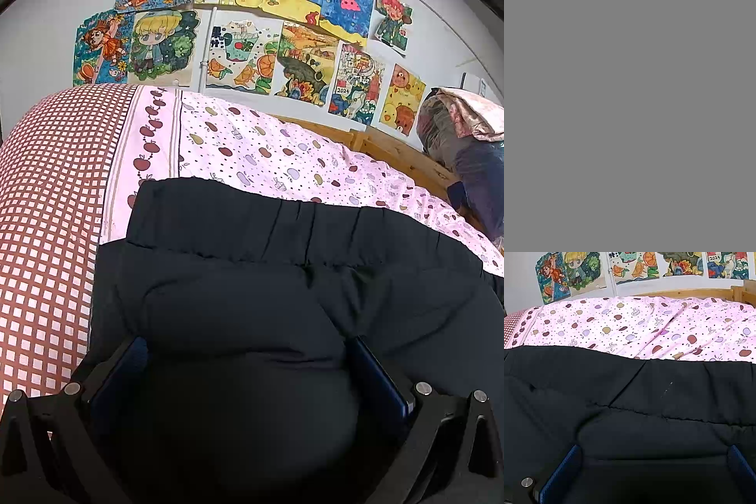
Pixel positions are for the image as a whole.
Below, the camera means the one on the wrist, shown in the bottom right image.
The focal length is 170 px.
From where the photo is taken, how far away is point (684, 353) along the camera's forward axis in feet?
0.842

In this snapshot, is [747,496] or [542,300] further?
[542,300]

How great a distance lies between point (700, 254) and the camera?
0.728 metres

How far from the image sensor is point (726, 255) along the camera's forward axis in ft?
2.242

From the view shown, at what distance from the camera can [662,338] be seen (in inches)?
11.80

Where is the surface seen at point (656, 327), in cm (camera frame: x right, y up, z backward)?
(4.9, 10.1, -33.4)

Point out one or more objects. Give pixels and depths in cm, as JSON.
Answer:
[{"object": "pink apple-print bed cover", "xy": [708, 333], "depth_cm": 27.7}]

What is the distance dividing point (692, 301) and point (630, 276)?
0.644 metres

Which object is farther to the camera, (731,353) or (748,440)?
(731,353)

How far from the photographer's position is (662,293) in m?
0.877

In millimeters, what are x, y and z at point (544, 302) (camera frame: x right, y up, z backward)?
(-623, 553, -1059)

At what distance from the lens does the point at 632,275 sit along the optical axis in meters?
0.877

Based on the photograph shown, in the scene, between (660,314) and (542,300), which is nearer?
(660,314)

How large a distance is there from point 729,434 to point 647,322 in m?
0.292

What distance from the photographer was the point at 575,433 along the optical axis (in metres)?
0.142

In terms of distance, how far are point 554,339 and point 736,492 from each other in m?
0.419

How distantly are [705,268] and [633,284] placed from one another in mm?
417

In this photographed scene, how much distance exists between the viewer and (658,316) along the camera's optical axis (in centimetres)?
36.0
